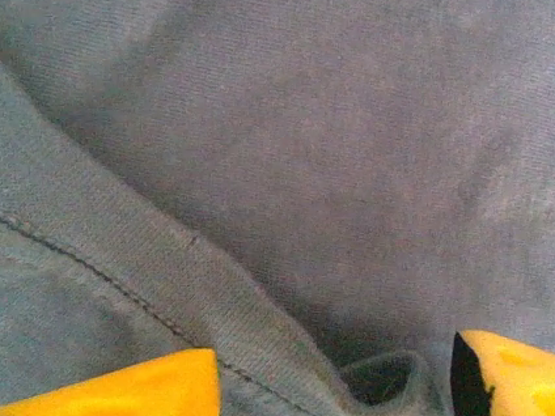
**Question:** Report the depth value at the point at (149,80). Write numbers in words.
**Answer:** Four inches

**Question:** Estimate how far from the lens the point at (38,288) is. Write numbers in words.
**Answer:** Four inches

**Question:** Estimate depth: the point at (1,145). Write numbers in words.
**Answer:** Four inches

